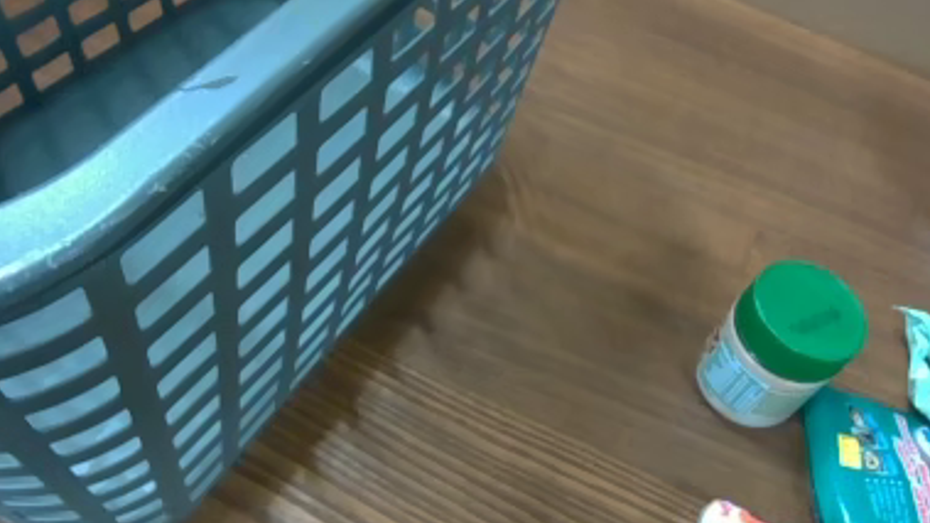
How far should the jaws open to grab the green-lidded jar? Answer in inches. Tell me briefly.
I'd estimate 2.5 inches.

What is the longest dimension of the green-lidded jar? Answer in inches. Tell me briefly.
3.9 inches.

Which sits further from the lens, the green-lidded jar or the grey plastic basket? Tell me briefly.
The green-lidded jar is the more distant one.

